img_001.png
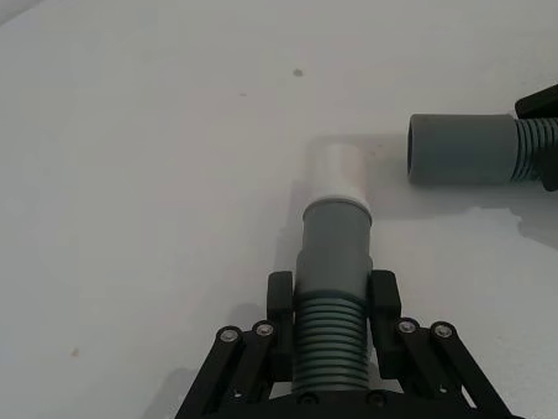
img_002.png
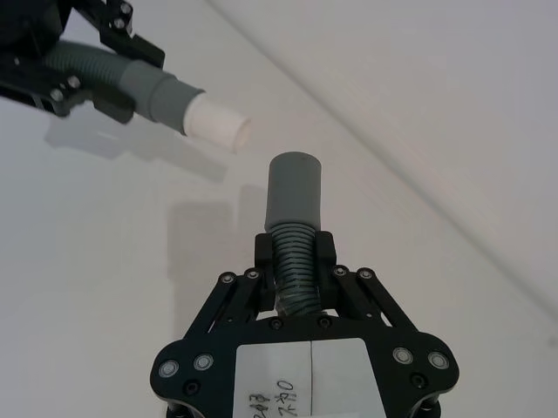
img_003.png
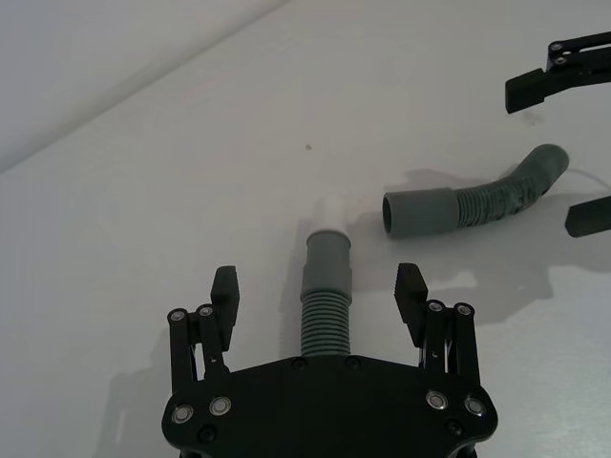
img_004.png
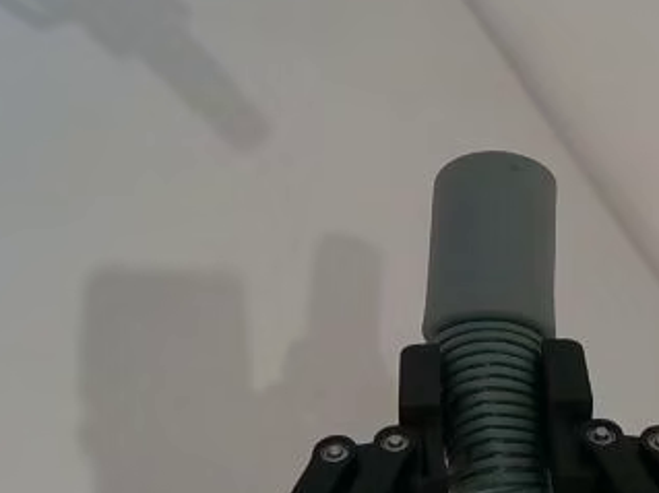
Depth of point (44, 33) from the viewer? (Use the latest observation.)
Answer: Around 29.6 centimeters
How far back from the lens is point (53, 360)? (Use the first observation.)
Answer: Around 12.5 centimeters
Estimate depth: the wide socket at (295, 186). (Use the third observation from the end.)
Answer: Around 16.6 centimeters
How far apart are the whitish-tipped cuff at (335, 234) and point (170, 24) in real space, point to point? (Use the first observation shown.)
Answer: Around 12.5 centimeters
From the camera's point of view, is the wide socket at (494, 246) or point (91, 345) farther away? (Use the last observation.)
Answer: Point (91, 345)
